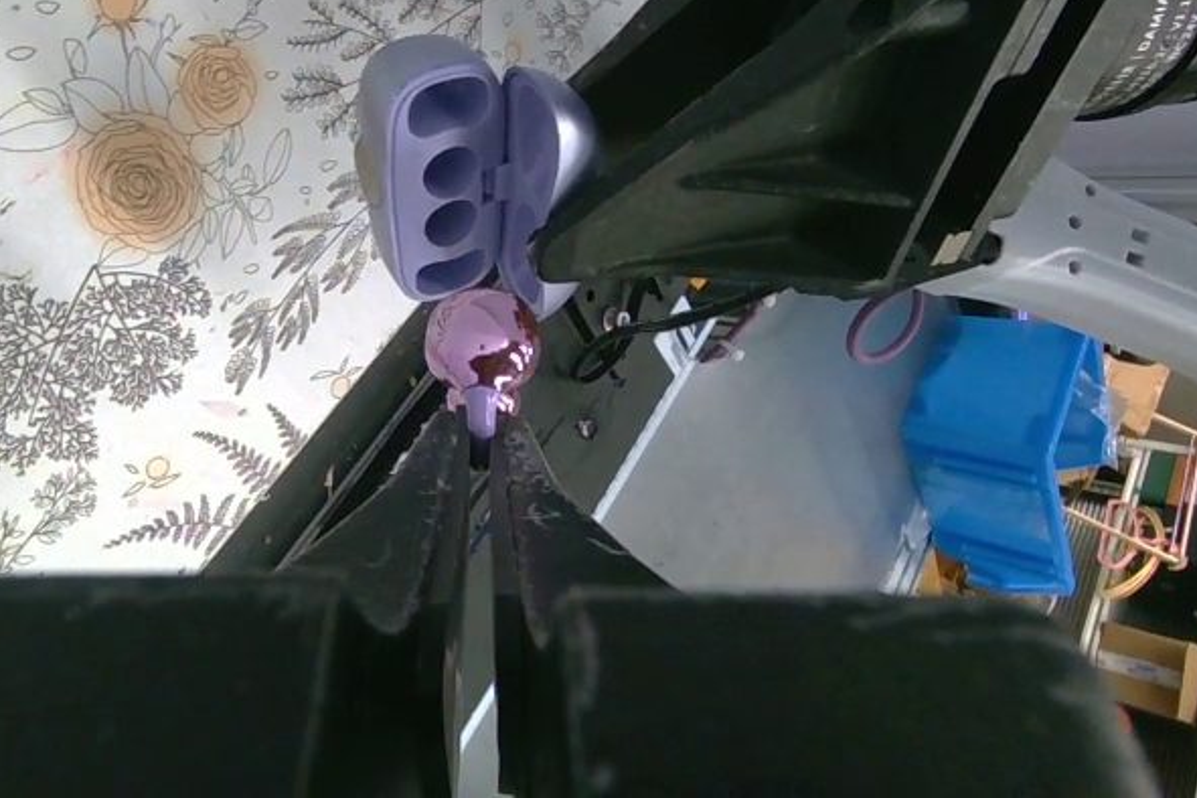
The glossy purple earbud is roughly 0.017 metres across.
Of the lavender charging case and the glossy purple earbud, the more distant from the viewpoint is the lavender charging case.
